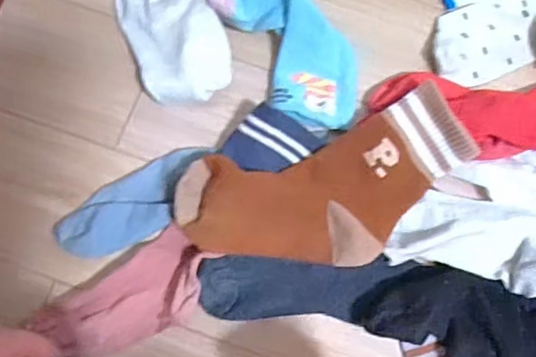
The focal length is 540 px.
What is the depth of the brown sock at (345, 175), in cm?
46.1
